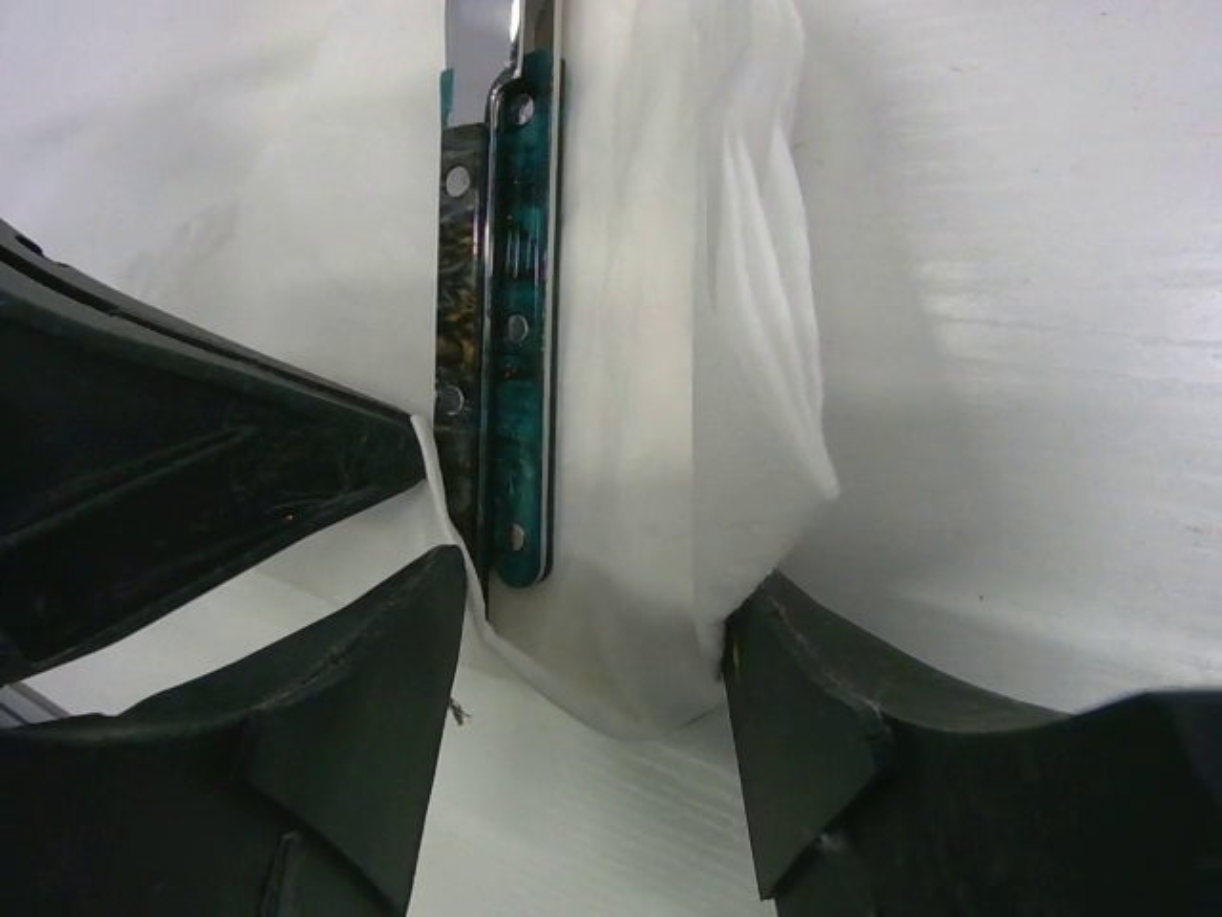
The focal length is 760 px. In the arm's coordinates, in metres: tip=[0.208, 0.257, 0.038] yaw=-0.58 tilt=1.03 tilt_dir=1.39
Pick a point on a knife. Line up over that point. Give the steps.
Knife: pixel (503, 81)
Spot straight below the gripper: (633, 555)
Error right in the picture ≈ -0.016 m
Error up in the picture ≈ 0.099 m
Picture right, in the arm's axes = (cos(yaw), sin(yaw)) = (cos(-0.58), sin(-0.58)) = (0.836, -0.548)
Picture up, in the arm's axes = (-sin(yaw), cos(yaw)) = (0.548, 0.836)
Move = error right * picture right + error up * picture up = -0.016 * (0.836, -0.548) + 0.099 * (0.548, 0.836) = (0.041, 0.092) m
Goal = tip + move = (0.208, 0.257) + (0.041, 0.092) = (0.249, 0.349) m
Length of the move = sqrt(0.041^2 + 0.092^2) = 0.101 m
Lined up to begin with (within 0.02 m)? 0.101 >= 0.02, so no
